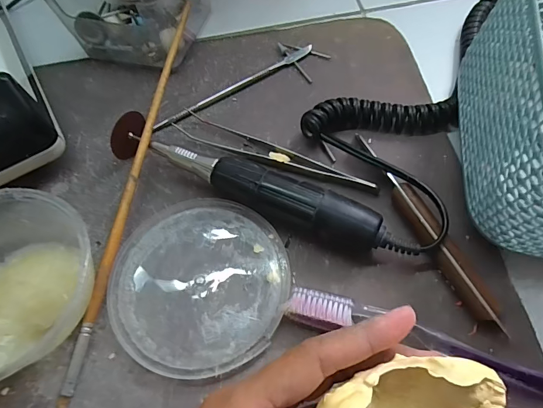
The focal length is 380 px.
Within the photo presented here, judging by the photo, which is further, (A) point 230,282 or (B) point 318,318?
(A) point 230,282

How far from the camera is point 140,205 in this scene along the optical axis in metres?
0.257

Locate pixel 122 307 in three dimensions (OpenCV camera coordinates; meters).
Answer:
(-0.086, 0.060, 0.222)

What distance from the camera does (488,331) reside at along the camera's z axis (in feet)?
0.672

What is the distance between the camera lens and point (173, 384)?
20.6 cm

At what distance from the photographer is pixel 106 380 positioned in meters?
0.209

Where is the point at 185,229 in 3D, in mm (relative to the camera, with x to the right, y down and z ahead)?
(-55, 17, 245)

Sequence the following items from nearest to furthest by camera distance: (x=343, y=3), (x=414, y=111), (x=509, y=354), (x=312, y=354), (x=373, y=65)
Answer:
(x=312, y=354), (x=509, y=354), (x=414, y=111), (x=373, y=65), (x=343, y=3)

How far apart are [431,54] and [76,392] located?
1.074 feet

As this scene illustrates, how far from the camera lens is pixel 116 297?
0.225 metres

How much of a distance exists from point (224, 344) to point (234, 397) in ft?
0.211

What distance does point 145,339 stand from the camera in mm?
214

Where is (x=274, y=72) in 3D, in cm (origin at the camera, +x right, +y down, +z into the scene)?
(0.3, -10.2, 30.3)

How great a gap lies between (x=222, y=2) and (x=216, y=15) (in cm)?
1.6

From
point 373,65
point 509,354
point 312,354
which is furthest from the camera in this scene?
point 373,65

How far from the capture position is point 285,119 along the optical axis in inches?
11.14

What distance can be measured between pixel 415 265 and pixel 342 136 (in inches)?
4.02

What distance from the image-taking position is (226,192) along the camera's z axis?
0.788ft

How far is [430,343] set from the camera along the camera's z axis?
195mm

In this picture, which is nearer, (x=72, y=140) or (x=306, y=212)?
(x=306, y=212)

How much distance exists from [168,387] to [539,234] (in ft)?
0.675

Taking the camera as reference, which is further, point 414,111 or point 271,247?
point 414,111

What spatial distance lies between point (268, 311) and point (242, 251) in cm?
4.1
